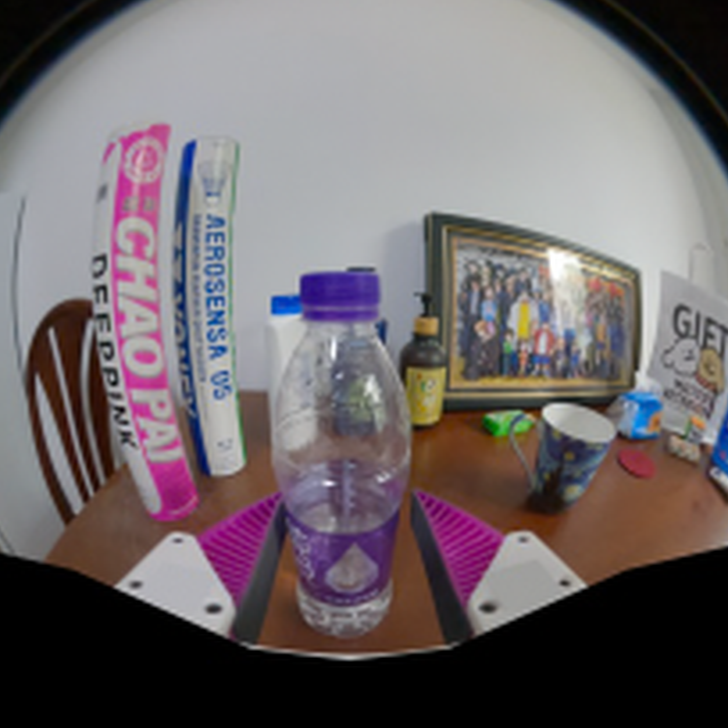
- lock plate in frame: Nope
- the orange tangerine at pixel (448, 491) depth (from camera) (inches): No orange tangerine in view
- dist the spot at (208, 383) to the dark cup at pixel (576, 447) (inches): 14.6
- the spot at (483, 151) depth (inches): 19.5
